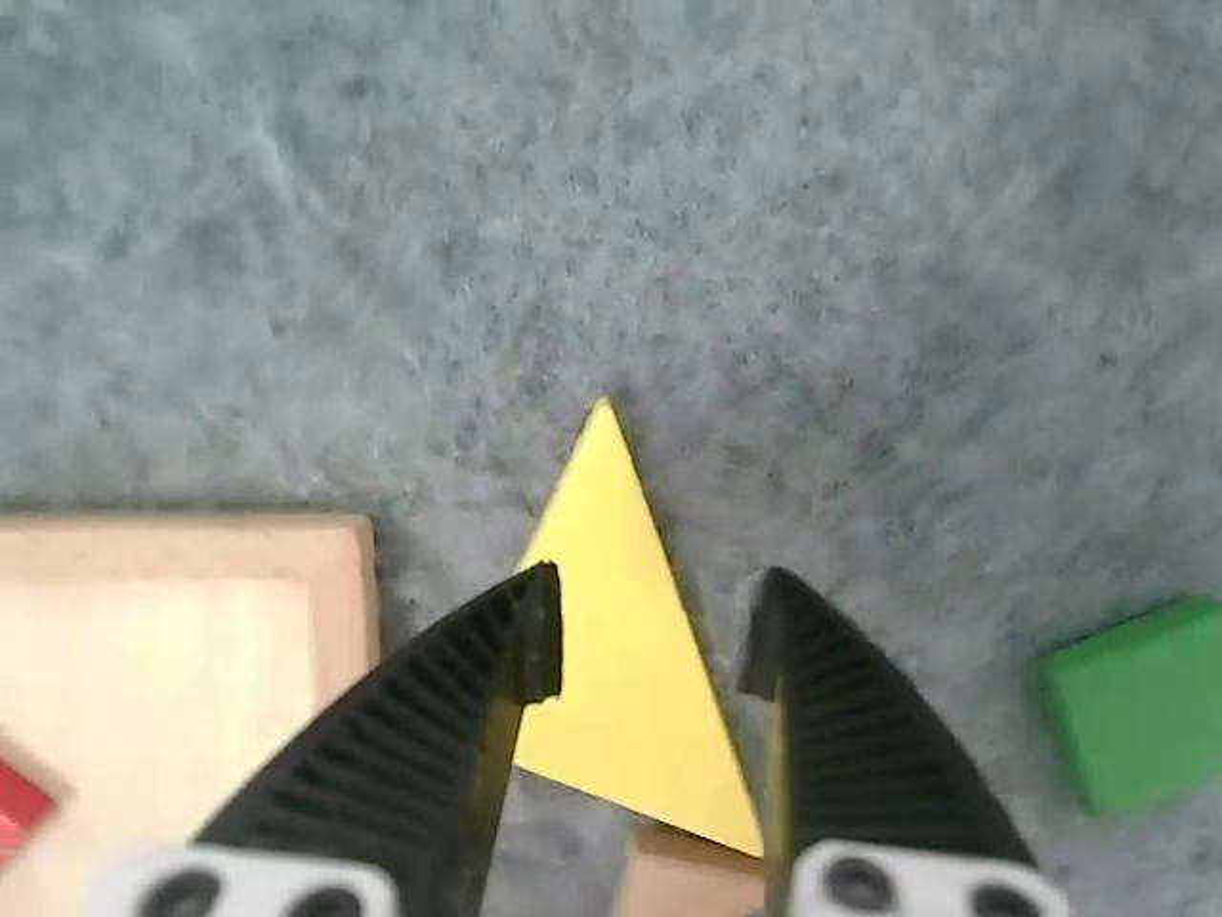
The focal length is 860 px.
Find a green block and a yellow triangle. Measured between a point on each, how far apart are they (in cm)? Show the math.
Green block: pixel (1144, 696), depth ~ 16.5 cm
Yellow triangle: pixel (619, 631), depth ~ 16.6 cm
Difference in the image plane ~ 10.1 cm
Depth difference = 16.6 - 16.5 = 0.1 cm
Total distance = sqrt(difference in the image plane**2 + depth difference**2) = sqrt(10.1**2 + 0.1**2) = 10.1 cm
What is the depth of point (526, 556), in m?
0.163
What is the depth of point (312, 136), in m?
0.147
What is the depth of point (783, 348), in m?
0.157
